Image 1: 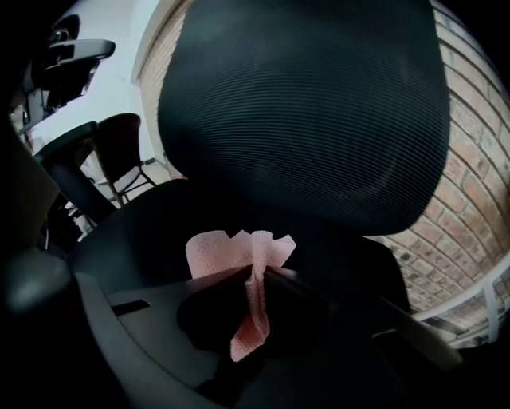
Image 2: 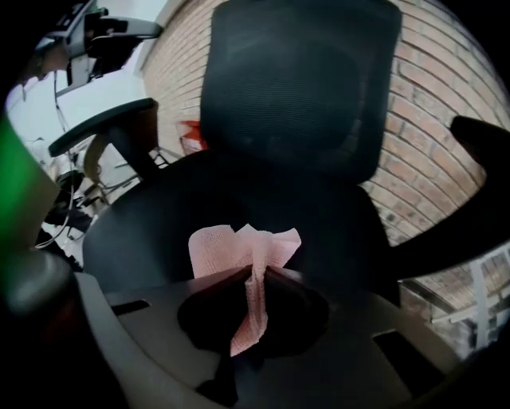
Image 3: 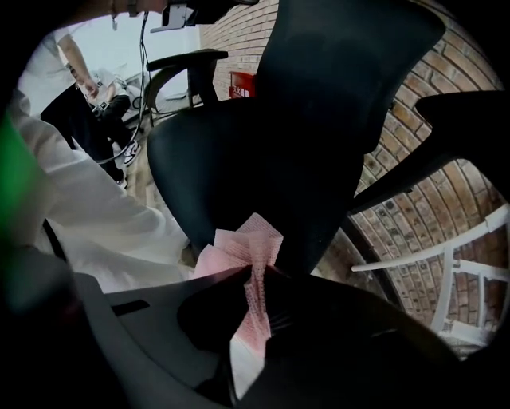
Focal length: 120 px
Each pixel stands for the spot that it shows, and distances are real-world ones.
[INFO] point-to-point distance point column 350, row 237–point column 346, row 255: 10.3 centimeters.
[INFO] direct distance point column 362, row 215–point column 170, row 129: 87.6 centimeters.
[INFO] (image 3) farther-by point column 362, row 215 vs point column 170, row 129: 24.5 centimeters.
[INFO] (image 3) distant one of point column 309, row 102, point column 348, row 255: Point column 348, row 255.
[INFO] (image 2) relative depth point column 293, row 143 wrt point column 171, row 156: -141.1 centimeters.
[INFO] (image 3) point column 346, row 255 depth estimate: 53.9 centimeters.
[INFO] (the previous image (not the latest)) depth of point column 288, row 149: 28.4 centimeters.
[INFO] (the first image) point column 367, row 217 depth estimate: 13.9 centimeters.
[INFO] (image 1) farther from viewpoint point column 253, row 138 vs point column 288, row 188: Point column 288, row 188.
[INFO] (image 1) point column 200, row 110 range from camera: 14.8 centimeters.
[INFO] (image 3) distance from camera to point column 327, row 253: 55.3 centimeters.
